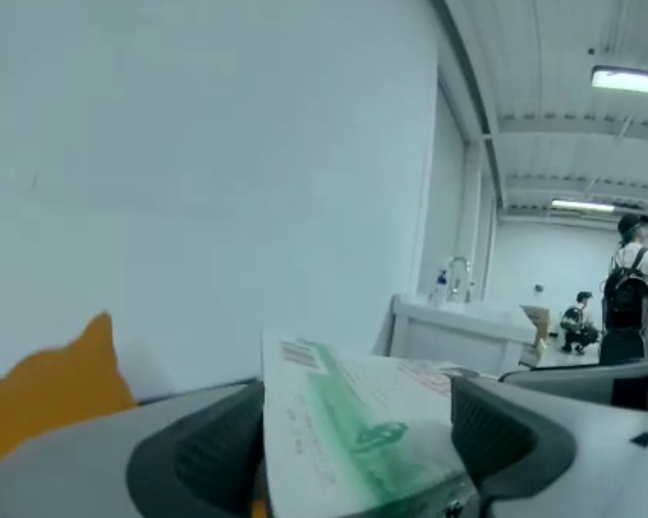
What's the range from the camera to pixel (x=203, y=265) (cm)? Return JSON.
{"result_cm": 36.5}
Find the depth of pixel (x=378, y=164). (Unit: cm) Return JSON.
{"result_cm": 69.2}
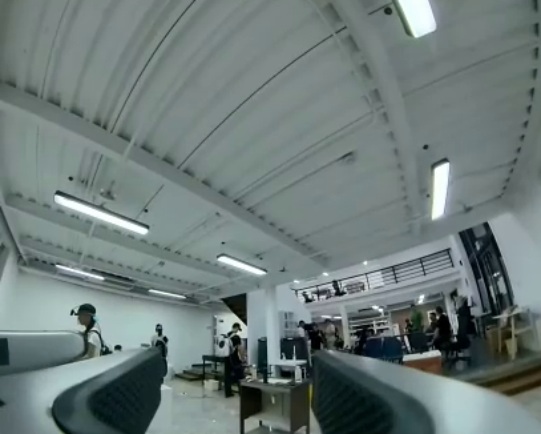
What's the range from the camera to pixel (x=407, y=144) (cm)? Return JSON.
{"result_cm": 173.6}
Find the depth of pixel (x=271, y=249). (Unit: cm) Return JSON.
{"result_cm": 359.4}
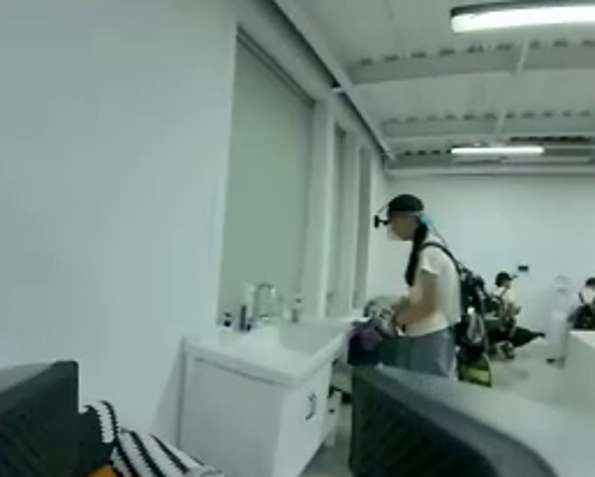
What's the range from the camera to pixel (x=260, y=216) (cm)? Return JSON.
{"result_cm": 227.8}
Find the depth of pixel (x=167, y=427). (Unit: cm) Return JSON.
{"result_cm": 133.9}
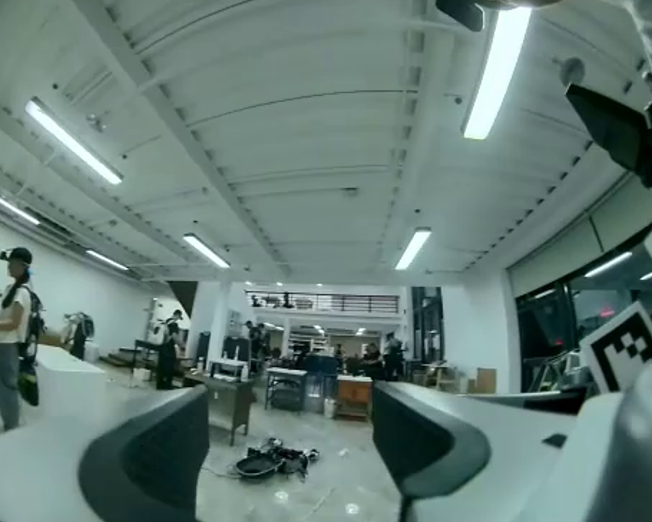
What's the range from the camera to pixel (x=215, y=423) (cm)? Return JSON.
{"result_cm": 216.7}
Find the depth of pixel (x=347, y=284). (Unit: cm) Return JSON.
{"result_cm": 431.3}
